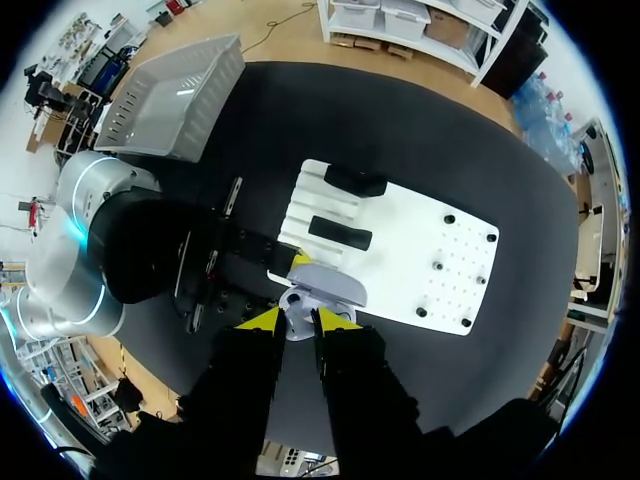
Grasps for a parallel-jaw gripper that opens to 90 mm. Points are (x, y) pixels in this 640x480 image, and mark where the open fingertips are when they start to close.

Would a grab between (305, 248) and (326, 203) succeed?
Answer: Yes

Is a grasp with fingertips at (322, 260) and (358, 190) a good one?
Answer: No

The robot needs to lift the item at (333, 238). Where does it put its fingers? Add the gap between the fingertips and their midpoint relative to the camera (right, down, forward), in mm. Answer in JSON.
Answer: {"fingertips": [[333, 251], [344, 216]], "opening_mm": 42, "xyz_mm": [36, 0, 235]}

